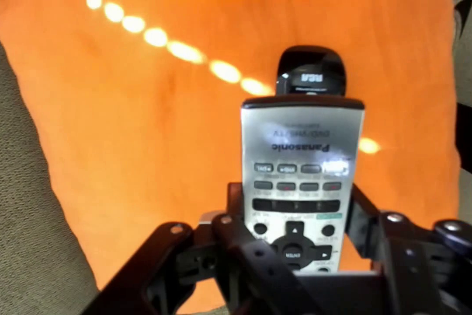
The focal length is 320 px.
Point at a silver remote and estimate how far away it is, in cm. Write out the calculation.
Position in the image: (300, 128)
Edges: (242, 181), (351, 185)
Size in pixels = sqrt((351 - 242)^2 + (185 - 181)^2) = 109 px
Real size ≈ 4.8 cm
Depth = focal length * real size / size in pixels = 320 * 4.8 / 109 = 14.1 cm
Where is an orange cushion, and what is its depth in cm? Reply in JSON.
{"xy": [133, 108], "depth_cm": 24.2}
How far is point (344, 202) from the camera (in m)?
0.145
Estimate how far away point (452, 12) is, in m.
0.258
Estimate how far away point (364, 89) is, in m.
0.240
